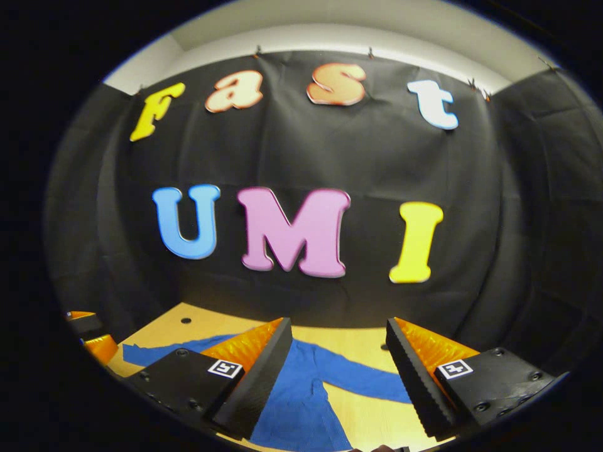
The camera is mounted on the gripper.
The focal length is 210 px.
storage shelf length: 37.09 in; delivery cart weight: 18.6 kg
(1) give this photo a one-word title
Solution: gripper
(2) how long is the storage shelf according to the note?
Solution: 37.09 in
(3) Camera-to-table located at [355, 343] range? Roughly is fine.
Solution: 611mm
(4) Point [460, 260] and point [164, 188]: which is further from the camera?
Solution: Point [164, 188]
(5) How far is point [342, 368] from me, looking through this camera? Roughly is fine.
Solution: 473mm
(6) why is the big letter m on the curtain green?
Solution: the m is actually pinkish purple, not green.
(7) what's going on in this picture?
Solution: a fisheye view past two gripper fingers shows a blue garment on a light wooden surface, with colorful letters on a black curtain behind it.
